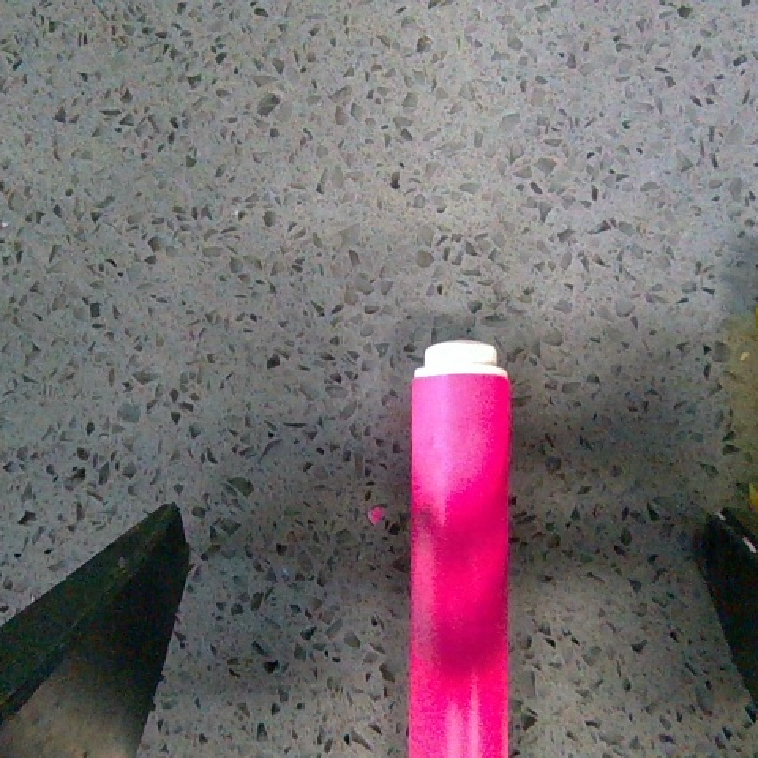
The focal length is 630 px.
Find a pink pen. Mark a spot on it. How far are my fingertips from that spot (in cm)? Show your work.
Where the fingertips would meet: pixel (430, 527), depth ≈ 10.0 cm
Pink pen: pixel (460, 630), depth ≈ 9.2 cm
Ahead = object depth - fingertip depth = 9.2 - 10.0 = -0.8 cm
Right of the fingertips ≈ 0.4 cm
Down from the fingertips ≈ 1.3 cm
Distance = sqrt(ahead^2 + right^2 + down^2) = sqrt((-0.8)^2 + 0.4^2 + 1.3^2) = 1.6 cm
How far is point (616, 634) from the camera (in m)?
0.10
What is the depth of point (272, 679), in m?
0.10
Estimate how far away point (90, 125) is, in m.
0.12
